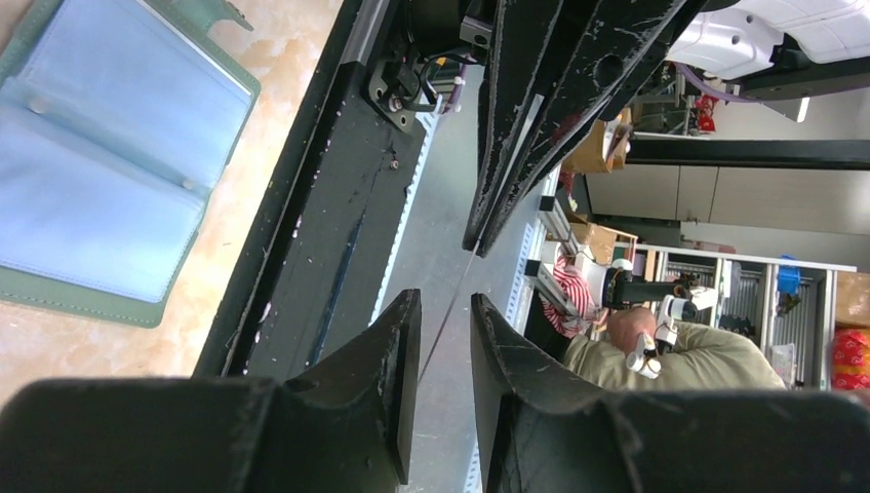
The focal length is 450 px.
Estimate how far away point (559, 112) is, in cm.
14.2
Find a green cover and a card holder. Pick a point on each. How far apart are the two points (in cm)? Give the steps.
Green cover: at (40, 292), depth: about 19.3 cm
Card holder: at (97, 221), depth: about 20.6 cm
Offset across the image: about 3.5 cm
Depth offset = 20.6 - 19.3 = 1.3 cm
Total distance = sqrt(offset across the image^2 + depth offset^2) = sqrt(3.5^2 + 1.3^2) = 3.7 cm
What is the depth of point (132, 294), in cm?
22.4
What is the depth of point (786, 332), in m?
3.221
